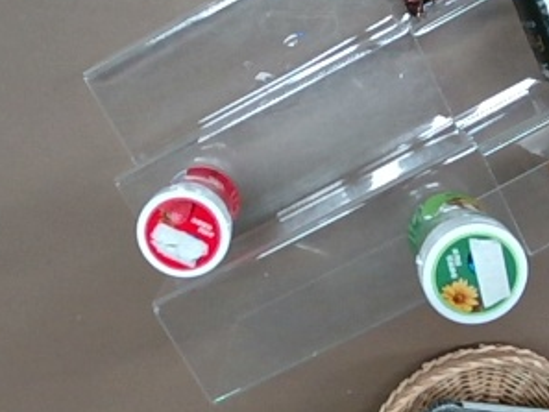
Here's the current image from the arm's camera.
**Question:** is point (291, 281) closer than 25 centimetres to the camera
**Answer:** no

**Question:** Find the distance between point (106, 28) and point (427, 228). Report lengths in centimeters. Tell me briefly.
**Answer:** Point (427, 228) lies at a distance from point (106, 28) of about 30.7 centimetres.

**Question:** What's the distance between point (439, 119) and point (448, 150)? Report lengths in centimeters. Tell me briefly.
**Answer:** Point (439, 119) and point (448, 150) sit about 7.8 centimetres from each other.

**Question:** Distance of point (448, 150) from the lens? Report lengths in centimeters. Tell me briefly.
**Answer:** In camera coordinates, point (448, 150) has a depth of 49.9 centimetres.

